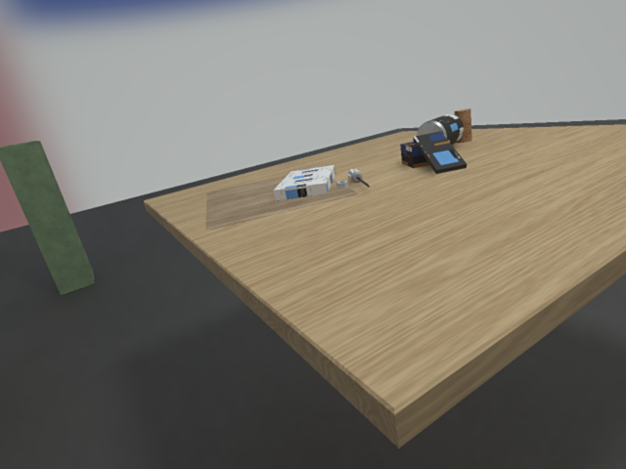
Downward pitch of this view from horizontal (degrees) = 19
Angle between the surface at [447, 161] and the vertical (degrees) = 63
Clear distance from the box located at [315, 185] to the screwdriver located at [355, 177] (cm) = 3.3
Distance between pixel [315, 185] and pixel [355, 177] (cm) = 8.8
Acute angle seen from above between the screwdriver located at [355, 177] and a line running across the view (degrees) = 83
